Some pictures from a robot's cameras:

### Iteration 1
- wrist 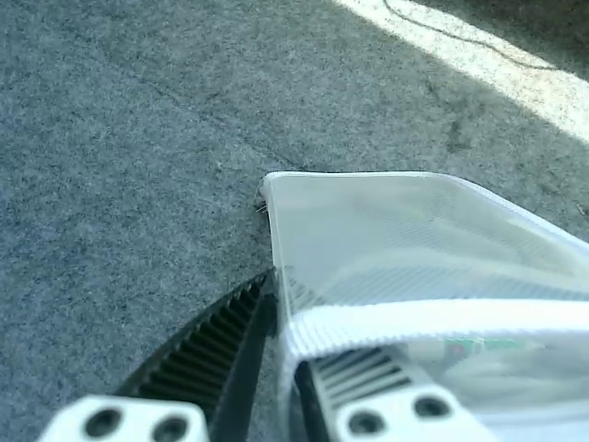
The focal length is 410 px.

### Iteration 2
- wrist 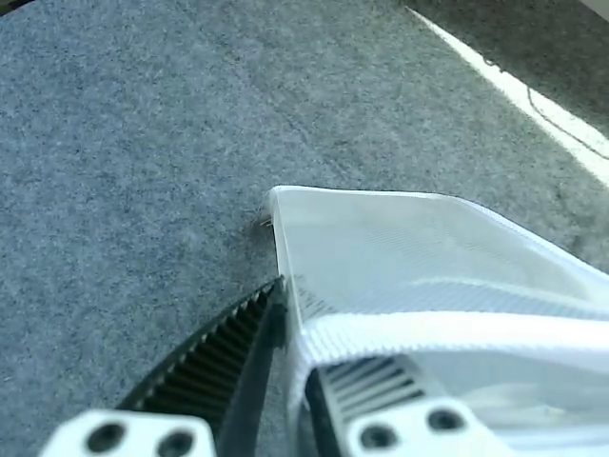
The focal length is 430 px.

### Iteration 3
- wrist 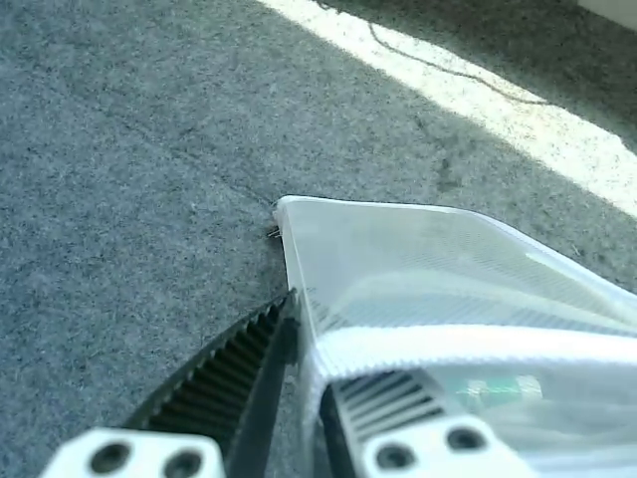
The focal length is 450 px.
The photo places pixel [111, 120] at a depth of 310 mm.
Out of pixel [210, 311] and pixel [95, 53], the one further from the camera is pixel [95, 53].
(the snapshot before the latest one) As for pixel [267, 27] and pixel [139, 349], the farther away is pixel [267, 27].
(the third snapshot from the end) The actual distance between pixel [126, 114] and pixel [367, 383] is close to 287 mm.
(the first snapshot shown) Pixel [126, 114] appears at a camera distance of 308 mm.
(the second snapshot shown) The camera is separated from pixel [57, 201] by 295 mm.
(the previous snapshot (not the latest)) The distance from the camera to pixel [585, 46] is 379 mm.
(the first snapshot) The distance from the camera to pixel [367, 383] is 80 mm.
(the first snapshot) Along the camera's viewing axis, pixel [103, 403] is 74 mm out.
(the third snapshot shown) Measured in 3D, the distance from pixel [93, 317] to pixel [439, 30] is 326 mm.
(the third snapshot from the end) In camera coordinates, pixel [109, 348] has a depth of 258 mm.
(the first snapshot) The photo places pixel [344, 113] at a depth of 311 mm.
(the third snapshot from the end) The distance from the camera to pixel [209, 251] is 277 mm.
